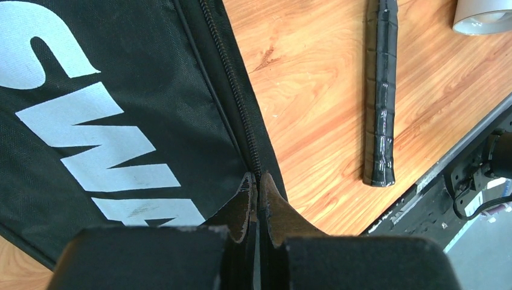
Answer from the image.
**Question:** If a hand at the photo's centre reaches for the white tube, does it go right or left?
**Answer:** Right.

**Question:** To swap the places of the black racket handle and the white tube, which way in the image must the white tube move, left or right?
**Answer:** Left.

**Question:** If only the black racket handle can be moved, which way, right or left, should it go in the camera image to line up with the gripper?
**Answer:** Left.

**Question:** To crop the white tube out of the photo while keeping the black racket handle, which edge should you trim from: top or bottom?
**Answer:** Top.

